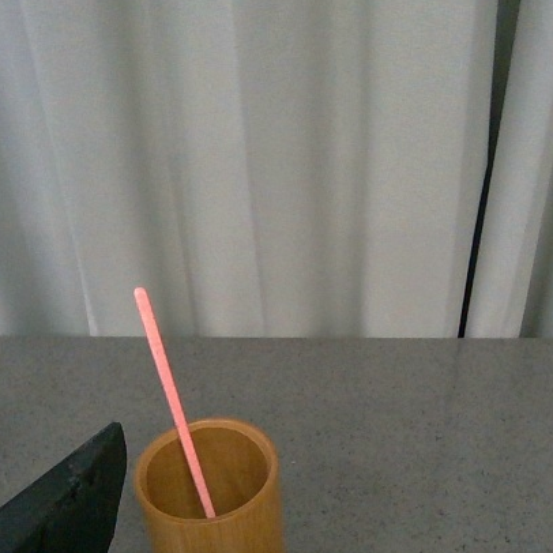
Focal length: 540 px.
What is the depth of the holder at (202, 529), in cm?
27.8
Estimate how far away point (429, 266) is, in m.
0.598
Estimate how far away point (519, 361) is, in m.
0.596
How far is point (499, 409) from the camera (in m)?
0.527
